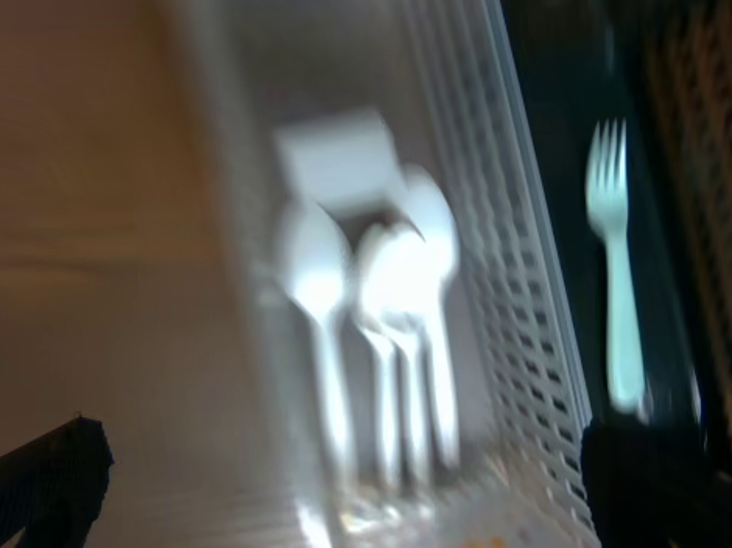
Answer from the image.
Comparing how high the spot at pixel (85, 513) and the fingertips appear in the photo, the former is lower.
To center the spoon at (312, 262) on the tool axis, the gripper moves 1.5 centimeters to the left and 5.4 centimeters down.
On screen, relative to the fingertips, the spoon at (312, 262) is higher.
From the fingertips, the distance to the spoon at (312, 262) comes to 20.3 centimeters.
